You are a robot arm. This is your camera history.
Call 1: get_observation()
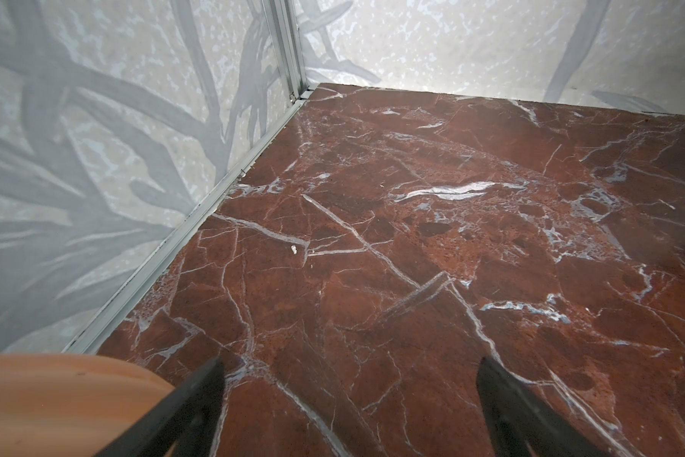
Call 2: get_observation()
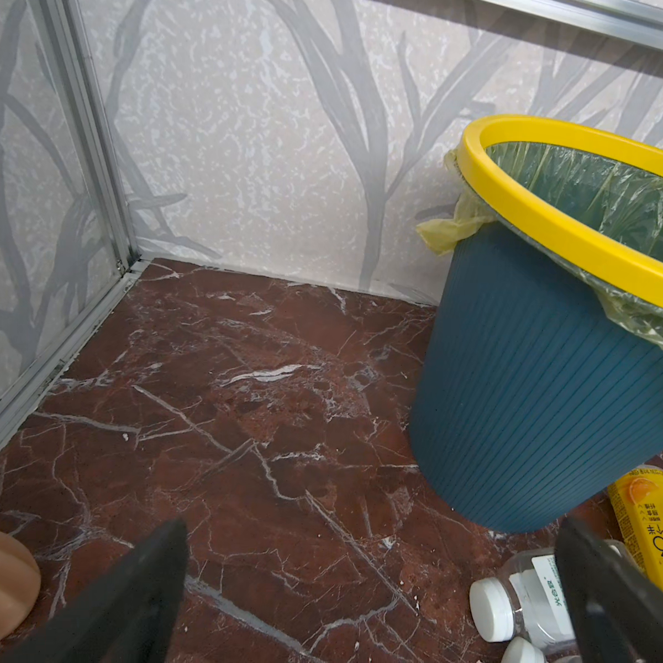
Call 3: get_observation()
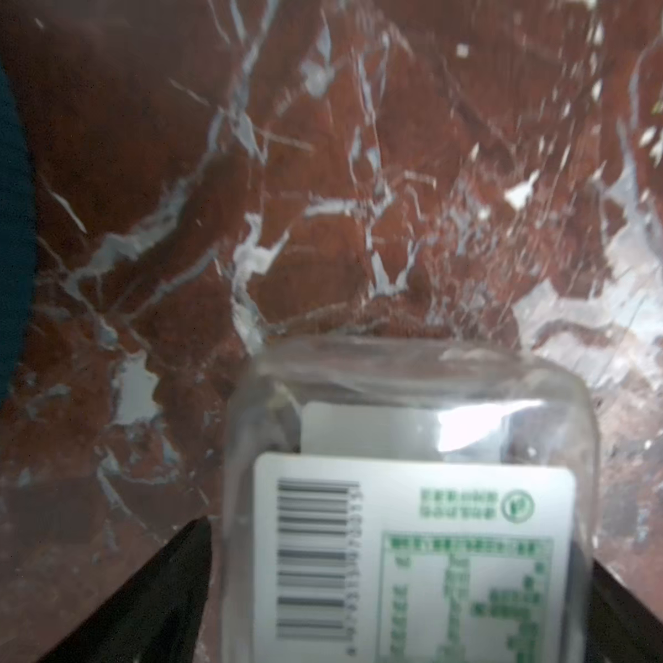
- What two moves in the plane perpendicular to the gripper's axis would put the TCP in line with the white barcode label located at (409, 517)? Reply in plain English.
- 0.3 inches to the right and 1.4 inches up, roughly.
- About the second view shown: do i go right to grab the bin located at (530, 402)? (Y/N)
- Y
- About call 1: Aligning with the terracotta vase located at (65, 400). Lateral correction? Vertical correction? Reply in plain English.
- Move 3.8 inches to the left and 0.0 inches down.
